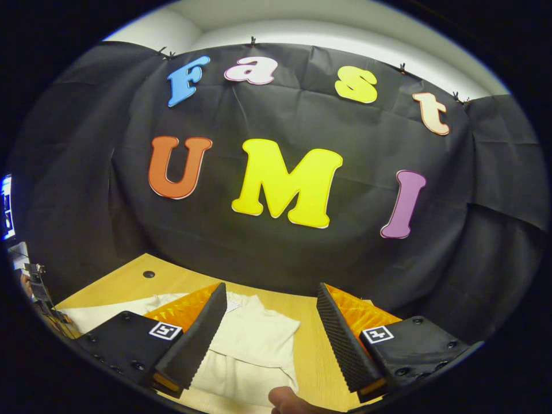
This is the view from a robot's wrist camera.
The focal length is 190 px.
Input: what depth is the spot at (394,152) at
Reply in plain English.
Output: That's 61.6 centimetres.
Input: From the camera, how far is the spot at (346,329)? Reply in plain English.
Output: The camera is 7.5 centimetres from the spot at (346,329).
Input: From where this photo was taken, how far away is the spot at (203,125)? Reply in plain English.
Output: It's about 65.8 centimetres away.
